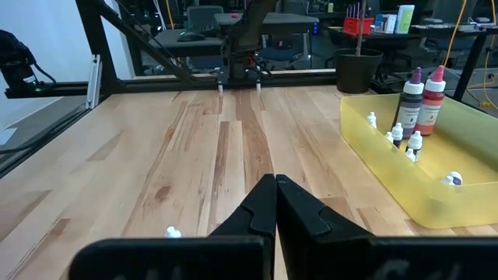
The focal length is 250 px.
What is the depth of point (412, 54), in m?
3.149
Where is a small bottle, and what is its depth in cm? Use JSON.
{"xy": [414, 144], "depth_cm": 36.9}
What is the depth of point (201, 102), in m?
0.653
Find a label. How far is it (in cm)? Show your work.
Location: (429, 110)
Endpoints: (425, 124), (431, 105)
Size in the image = sqrt((431 - 425)^2 + (124 - 105)^2) = 20 px
True size: about 3.5 cm
Depth = focal length * true size / size in the image = 250 * 3.5 / 20 = 43.8 cm
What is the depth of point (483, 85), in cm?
288.9
